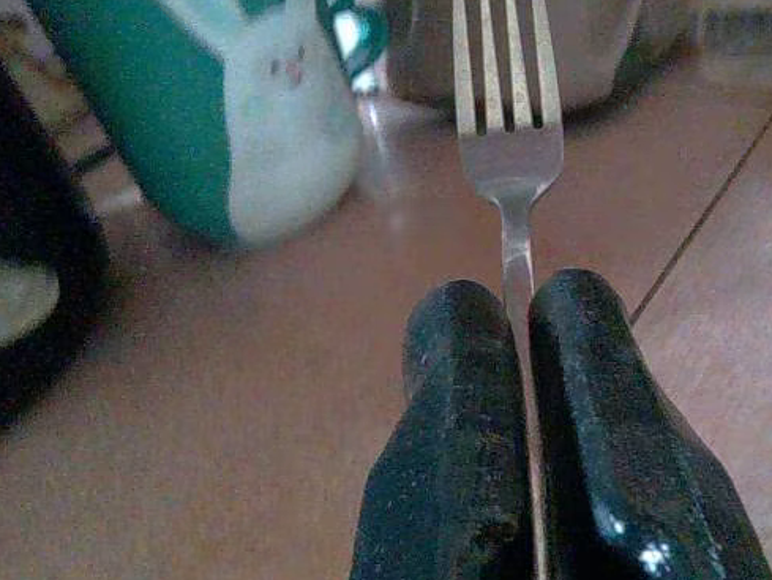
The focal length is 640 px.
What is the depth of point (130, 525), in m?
0.139
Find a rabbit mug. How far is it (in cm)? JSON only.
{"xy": [224, 98], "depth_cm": 17.3}
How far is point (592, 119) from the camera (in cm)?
24.0
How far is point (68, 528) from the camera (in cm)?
14.2
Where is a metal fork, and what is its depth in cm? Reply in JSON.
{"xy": [513, 168], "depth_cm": 12.9}
